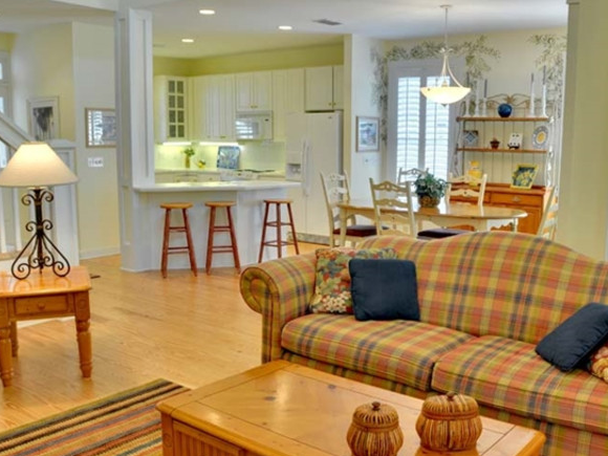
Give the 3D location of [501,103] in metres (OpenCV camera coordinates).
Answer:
(2.32, -1.46, 7.45)

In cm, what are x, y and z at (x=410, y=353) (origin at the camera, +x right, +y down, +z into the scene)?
(48, 56, 286)

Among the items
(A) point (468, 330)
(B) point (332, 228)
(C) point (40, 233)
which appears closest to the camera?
(A) point (468, 330)

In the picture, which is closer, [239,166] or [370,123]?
[370,123]

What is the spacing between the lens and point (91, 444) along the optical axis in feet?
9.88

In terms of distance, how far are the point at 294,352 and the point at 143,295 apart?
2.84 m

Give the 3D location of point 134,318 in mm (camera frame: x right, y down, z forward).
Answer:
(-1301, 696, 5086)

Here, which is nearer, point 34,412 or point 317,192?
point 34,412

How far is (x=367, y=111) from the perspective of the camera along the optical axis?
26.6 ft

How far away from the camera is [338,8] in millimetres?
6149

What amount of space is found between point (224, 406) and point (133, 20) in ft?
16.6

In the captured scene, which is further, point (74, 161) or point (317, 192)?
point (317, 192)

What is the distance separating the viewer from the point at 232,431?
2.17 m

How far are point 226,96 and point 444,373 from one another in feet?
24.6

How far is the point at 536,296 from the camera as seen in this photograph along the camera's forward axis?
3.06 m

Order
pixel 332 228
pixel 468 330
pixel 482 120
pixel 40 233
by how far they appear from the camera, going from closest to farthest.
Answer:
pixel 468 330
pixel 40 233
pixel 332 228
pixel 482 120

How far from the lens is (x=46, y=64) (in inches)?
303

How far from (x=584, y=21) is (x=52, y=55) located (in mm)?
5969

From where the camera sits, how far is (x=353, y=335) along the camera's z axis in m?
3.10

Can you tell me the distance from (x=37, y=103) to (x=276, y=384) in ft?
21.2

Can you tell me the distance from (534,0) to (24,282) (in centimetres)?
459

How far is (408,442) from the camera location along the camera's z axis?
6.72 feet

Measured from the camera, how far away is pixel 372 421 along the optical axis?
1882 millimetres
